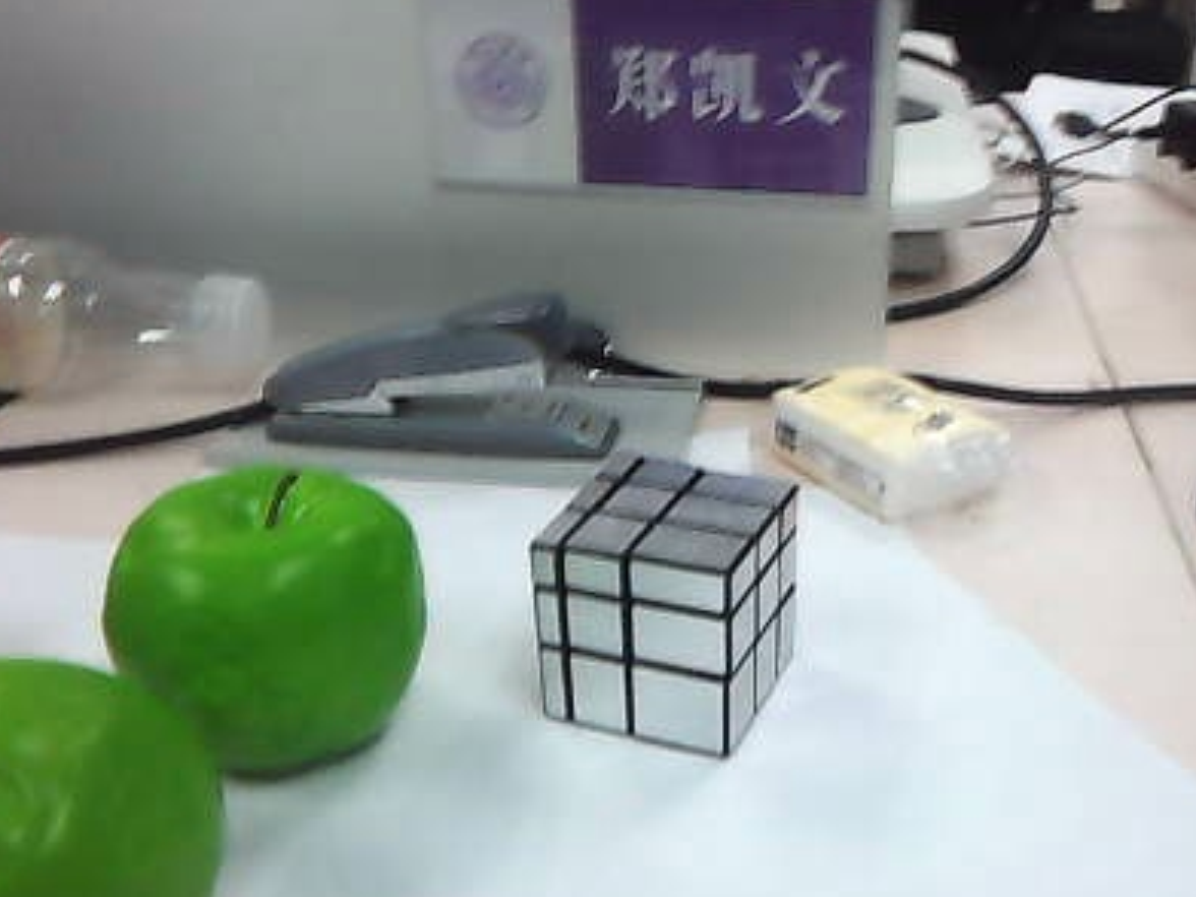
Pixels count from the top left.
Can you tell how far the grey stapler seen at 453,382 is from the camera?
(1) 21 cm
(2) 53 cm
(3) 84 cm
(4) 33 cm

2

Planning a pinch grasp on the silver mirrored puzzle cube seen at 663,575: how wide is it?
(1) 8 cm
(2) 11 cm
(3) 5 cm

1

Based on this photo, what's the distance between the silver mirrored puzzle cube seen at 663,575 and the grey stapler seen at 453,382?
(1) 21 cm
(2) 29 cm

1

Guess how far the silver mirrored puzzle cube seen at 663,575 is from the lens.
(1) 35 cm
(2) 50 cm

1

